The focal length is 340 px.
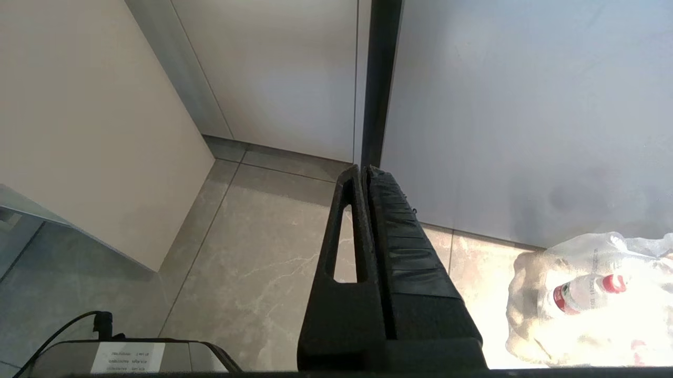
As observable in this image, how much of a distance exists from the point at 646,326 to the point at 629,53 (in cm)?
50.1

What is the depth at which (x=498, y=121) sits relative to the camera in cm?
47.7

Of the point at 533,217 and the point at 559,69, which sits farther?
the point at 533,217

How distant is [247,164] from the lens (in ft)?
3.04

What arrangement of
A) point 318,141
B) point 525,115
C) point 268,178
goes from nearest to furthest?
point 525,115, point 318,141, point 268,178

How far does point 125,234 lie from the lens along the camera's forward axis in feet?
2.06

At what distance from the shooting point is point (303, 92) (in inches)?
25.70

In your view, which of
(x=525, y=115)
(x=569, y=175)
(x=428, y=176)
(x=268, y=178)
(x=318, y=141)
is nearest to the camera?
(x=525, y=115)

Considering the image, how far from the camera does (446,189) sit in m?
0.66

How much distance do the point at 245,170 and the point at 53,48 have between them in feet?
1.67

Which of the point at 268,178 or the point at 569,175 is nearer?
the point at 569,175

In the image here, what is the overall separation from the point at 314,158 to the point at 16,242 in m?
0.75

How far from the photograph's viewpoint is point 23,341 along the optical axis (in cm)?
74.5

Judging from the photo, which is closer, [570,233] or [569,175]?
[569,175]

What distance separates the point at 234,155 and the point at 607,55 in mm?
820

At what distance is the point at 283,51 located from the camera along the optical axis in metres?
0.58

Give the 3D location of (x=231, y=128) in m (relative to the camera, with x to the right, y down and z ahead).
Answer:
(-0.256, -0.150, 0.823)

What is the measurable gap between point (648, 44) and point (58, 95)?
2.323 ft

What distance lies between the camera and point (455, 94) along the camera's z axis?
0.46m

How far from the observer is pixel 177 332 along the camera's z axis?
736 mm

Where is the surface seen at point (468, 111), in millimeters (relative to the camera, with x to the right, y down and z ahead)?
(186, -111, 476)

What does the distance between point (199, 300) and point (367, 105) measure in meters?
0.58

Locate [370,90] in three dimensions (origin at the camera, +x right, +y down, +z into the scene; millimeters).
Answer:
(50, -148, 501)
